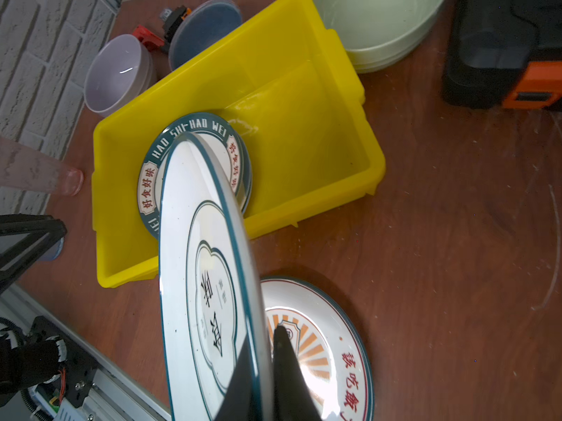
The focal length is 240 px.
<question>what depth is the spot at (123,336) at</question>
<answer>The spot at (123,336) sits about 39.0 cm away.</answer>
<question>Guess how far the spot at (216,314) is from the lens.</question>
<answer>Around 14.8 cm.</answer>
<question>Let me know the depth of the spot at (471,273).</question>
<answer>It's about 26.0 cm away.</answer>
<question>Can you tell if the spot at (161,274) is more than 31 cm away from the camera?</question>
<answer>no</answer>
